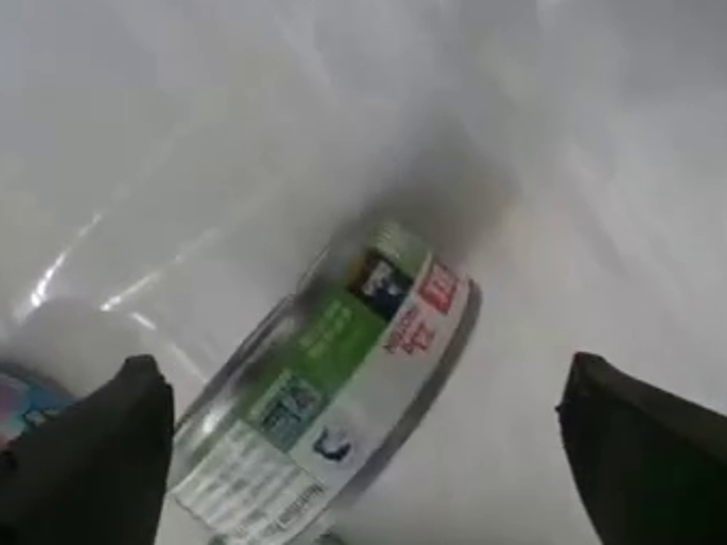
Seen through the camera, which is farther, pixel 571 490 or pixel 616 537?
pixel 571 490

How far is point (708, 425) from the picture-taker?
0.275ft

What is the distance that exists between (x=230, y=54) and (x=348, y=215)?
5.7 centimetres

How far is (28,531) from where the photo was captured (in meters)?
0.058

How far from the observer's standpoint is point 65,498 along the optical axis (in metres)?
0.065

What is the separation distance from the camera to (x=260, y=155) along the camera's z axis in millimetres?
207

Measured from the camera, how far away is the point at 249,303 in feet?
0.780

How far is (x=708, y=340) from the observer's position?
0.188 meters

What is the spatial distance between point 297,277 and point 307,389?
0.298ft

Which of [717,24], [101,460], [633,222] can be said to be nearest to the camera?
[101,460]

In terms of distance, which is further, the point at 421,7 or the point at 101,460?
the point at 421,7

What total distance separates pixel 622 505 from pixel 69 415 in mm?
71

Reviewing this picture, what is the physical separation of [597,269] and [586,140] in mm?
36

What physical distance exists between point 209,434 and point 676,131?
12.4cm

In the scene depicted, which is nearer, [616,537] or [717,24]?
[616,537]

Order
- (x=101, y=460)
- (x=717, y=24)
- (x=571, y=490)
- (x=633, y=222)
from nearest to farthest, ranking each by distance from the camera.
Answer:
(x=101, y=460) < (x=717, y=24) < (x=633, y=222) < (x=571, y=490)

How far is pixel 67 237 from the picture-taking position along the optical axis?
0.835ft

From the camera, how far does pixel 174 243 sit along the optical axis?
0.236 metres

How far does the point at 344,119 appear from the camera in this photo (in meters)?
0.192

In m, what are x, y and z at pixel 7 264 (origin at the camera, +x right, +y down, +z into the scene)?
(-0.148, -0.003, 0.275)

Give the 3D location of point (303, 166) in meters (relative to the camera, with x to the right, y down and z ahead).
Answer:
(-0.018, -0.031, 0.204)

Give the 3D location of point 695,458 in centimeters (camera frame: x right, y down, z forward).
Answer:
(3.5, 2.0, 7.7)

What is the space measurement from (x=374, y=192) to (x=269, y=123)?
0.120 ft
